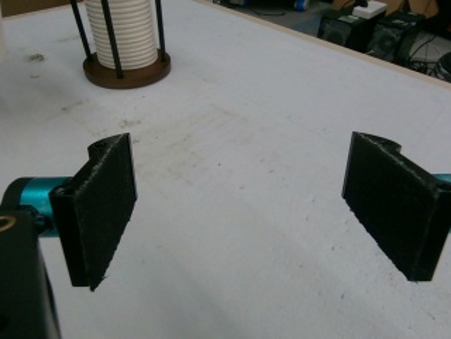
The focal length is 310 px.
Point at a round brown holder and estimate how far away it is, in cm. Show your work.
Position in the image: (137, 78)
Edge pixels: (85, 73), (169, 67)
Size in the image = sqrt((169 - 85)^2 + (73 - 67)^2) = 84 px
True size: about 9.8 cm
Distance = focal length * true size / size in the image = 310 * 9.8 / 84 = 36.2 cm
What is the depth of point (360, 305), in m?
0.18
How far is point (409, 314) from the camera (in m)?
0.18
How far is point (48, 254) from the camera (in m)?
0.20
